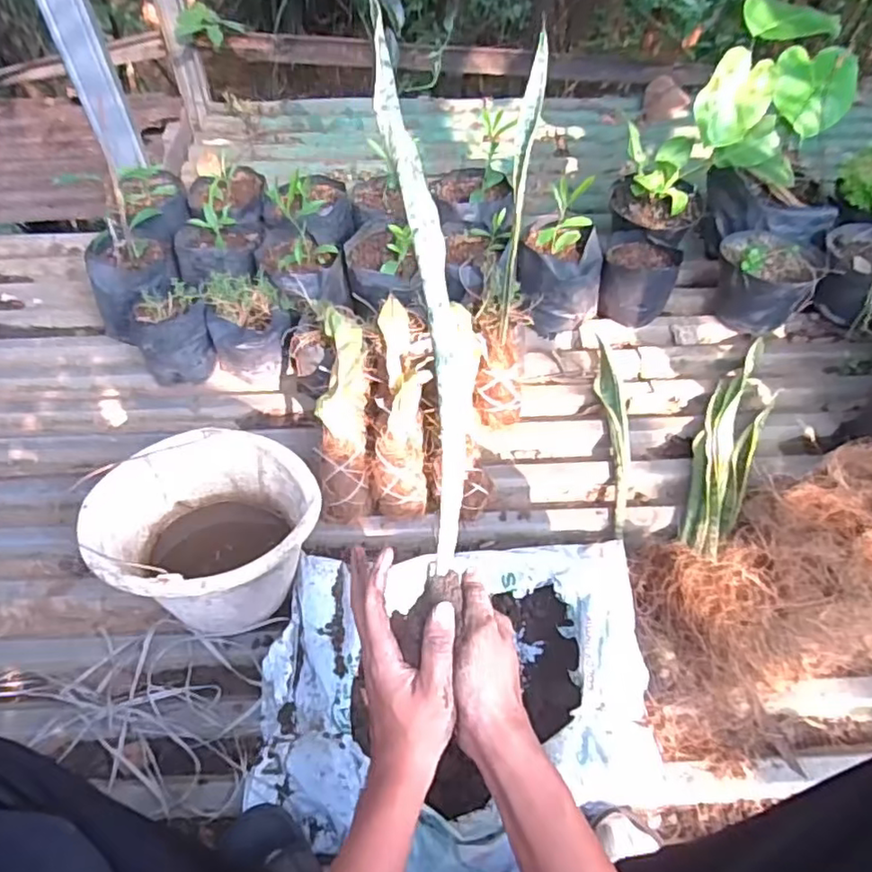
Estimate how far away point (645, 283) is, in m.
1.077
